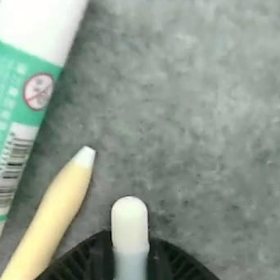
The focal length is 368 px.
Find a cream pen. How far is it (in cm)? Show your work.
Position in the image: (45, 237)
Edges: (21, 240), (51, 256)
Size in the image = sqrt((51 - 21)^2 + (256 - 240)^2) = 34 px
Physical size: about 1.0 cm
Distance = focal length * physical size / size in the image = 368 * 1.0 / 34 = 10.8 cm
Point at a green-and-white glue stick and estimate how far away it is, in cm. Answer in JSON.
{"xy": [12, 129], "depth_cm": 9.5}
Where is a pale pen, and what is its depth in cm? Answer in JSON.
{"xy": [130, 228], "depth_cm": 10.8}
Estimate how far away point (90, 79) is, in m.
0.107
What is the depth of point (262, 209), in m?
0.114
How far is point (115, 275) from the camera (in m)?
0.113
